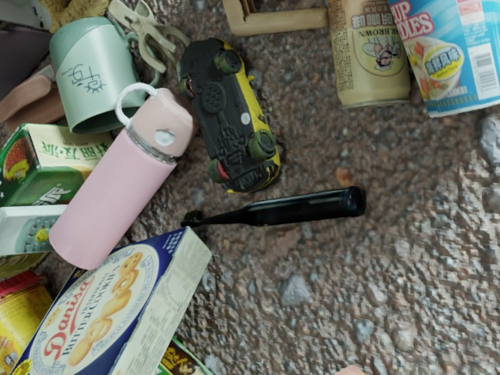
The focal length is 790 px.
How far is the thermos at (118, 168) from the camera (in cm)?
80.0
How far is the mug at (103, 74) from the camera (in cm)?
83.4
